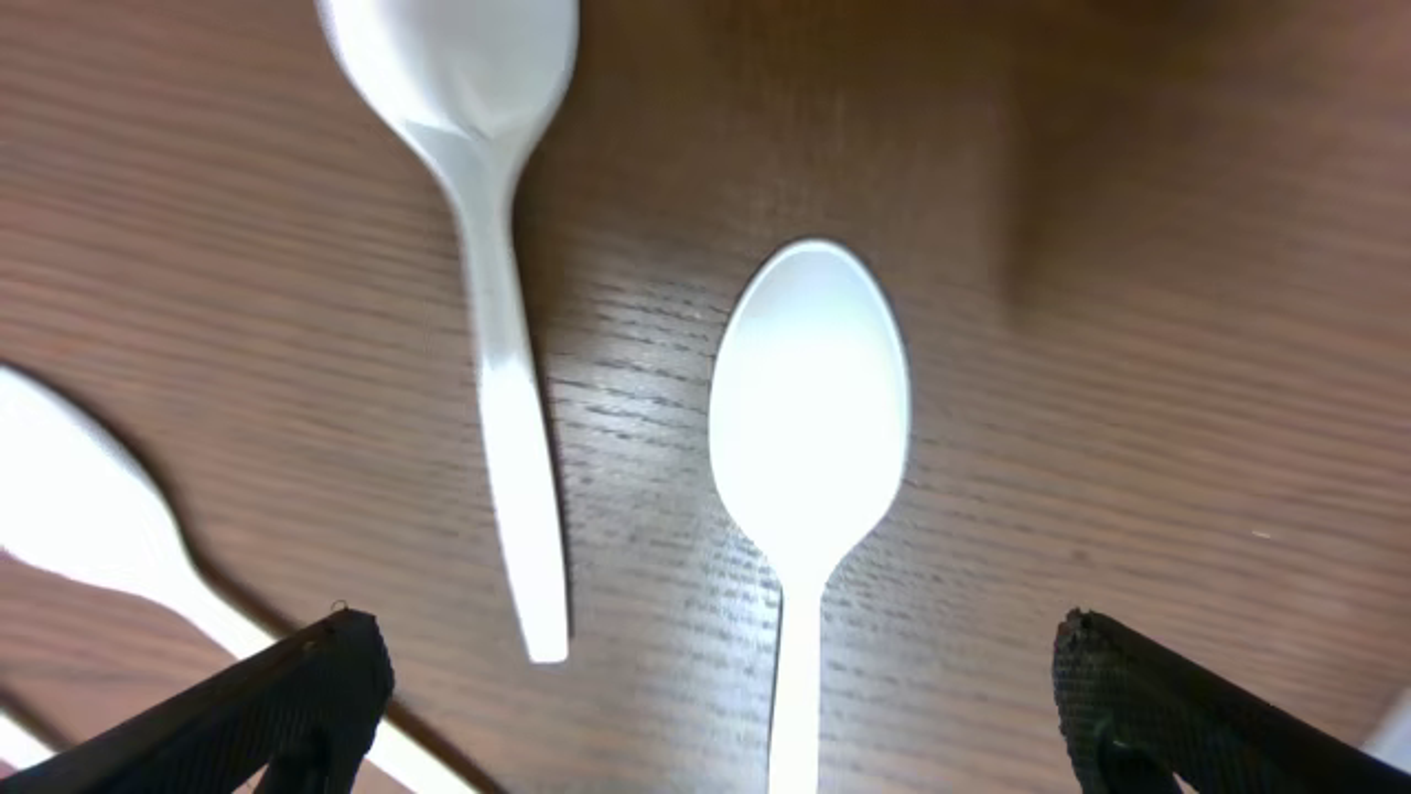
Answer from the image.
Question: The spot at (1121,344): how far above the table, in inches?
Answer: 0.0 inches

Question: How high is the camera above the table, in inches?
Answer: 5.0 inches

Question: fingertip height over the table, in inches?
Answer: 2.1 inches

